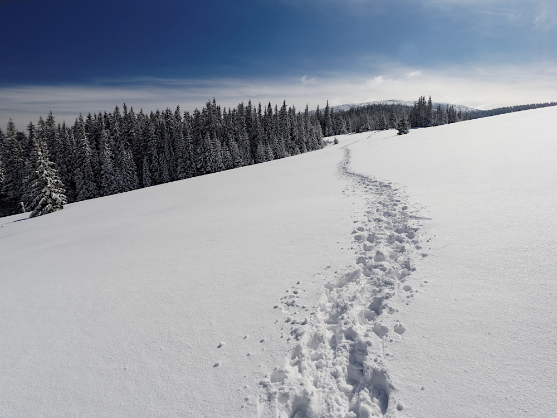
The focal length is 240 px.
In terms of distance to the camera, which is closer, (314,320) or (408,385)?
(408,385)

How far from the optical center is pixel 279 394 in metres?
3.05

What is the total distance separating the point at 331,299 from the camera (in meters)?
4.69

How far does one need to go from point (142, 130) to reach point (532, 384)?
64.0 meters

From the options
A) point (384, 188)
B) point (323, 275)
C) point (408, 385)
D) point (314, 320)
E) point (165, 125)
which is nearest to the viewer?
point (408, 385)

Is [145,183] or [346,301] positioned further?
[145,183]

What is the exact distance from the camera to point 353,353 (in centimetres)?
355

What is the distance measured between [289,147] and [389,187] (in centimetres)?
4954

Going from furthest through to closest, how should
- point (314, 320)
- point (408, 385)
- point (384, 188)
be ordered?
point (384, 188) → point (314, 320) → point (408, 385)

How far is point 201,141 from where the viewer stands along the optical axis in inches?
1918

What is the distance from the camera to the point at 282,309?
4488 mm

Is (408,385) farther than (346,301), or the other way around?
(346,301)

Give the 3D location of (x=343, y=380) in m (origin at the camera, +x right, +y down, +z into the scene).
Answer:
(0.86, 2.27, 3.22)

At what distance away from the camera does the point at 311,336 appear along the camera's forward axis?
12.9 ft

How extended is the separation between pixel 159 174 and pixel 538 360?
186 ft

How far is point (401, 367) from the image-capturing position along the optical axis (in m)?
3.13

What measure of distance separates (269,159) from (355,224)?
44.9 m

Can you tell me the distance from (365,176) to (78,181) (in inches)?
1978

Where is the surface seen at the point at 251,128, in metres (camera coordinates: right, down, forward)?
(-6.38, -19.01, 57.59)

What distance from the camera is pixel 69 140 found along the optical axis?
149ft

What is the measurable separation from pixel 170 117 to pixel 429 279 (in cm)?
6491

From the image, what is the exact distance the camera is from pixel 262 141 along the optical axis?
179ft

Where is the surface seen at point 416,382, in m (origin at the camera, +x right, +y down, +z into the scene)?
(1.65, 2.08, 2.92)
